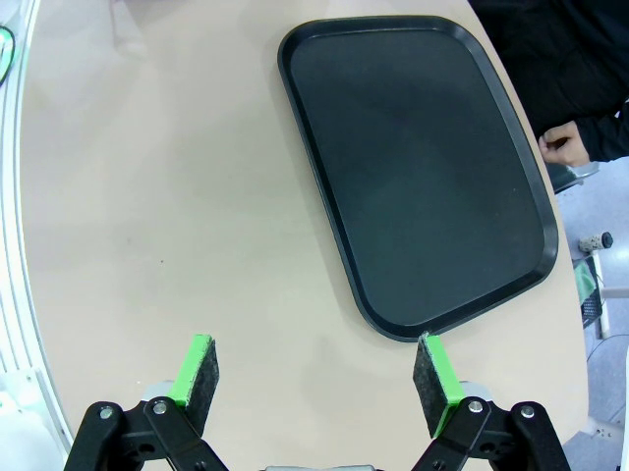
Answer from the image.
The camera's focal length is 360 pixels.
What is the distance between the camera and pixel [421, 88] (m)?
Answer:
~0.357 metres.
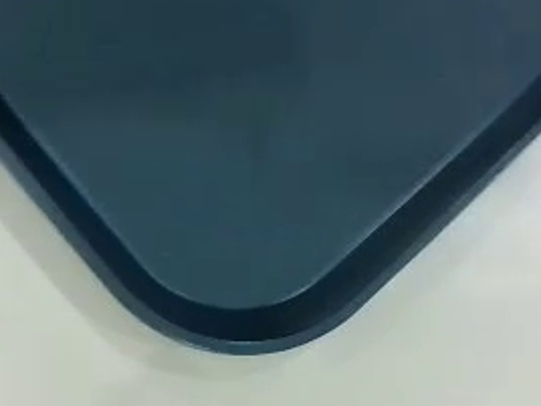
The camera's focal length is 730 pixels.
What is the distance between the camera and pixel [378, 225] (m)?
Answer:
~0.267 metres.
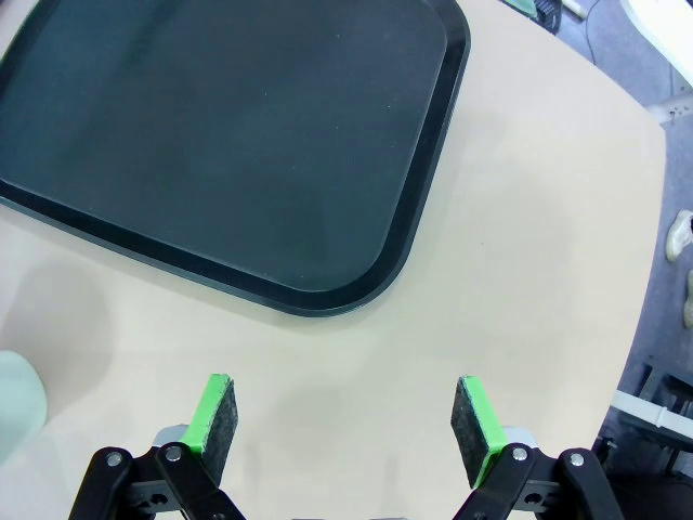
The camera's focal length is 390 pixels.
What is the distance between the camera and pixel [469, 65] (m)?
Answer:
~0.257 metres.
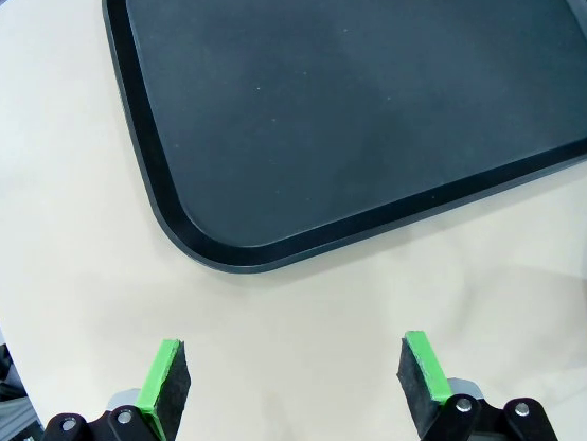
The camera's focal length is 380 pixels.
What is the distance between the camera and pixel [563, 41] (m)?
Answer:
~0.208 metres.
